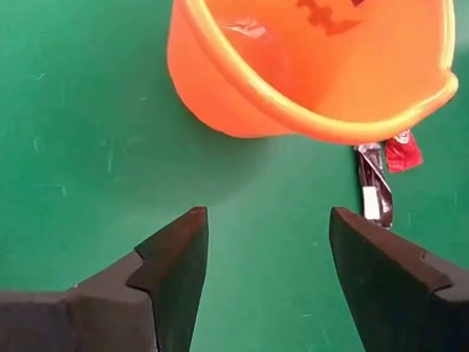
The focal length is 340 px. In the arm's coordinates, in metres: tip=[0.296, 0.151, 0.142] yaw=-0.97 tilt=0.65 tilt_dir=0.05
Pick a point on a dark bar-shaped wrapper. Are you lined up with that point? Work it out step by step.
Dark bar-shaped wrapper: at (377, 195)
Where the gripper would land if lowered straight down: (180, 228)
Error right in the image ≈ 0.179 m
Error up in the image ≈ 0.030 m
Image right, in the arm's axes = (cos(yaw), sin(yaw)) = (cos(-0.97), sin(-0.97)) = (0.565, -0.825)
Image up, in the arm's axes = (-sin(yaw), cos(yaw)) = (0.825, 0.565)
Move = error right * image right + error up * image up = 0.179 * (0.565, -0.825) + 0.030 * (0.825, 0.565) = (0.126, -0.131) m
Goal = tip + move = (0.296, 0.151) + (0.126, -0.131) = (0.422, 0.020) m
Distance to move = sqrt(0.126^2 + (-0.131)^2) = 0.182 m
Lined up (within 0.02 m)? 0.182 >= 0.02, so no
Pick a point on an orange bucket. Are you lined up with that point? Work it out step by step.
Orange bucket: at (295, 61)
Where the gripper would land if lowered straight down: (180, 228)
Error right in the image ≈ 0.085 m
Error up in the image ≈ 0.135 m
Image right, in the arm's axes = (cos(yaw), sin(yaw)) = (cos(-0.97), sin(-0.97)) = (0.565, -0.825)
Image up, in the arm's axes = (-sin(yaw), cos(yaw)) = (0.825, 0.565)
Move = error right * image right + error up * image up = 0.085 * (0.565, -0.825) + 0.135 * (0.825, 0.565) = (0.159, 0.006) m
Goal = tip + move = (0.296, 0.151) + (0.159, 0.006) = (0.455, 0.157) m
Distance to move = sqrt(0.159^2 + 0.006^2) = 0.159 m
Lined up (within 0.02 m)? 0.159 >= 0.02, so no
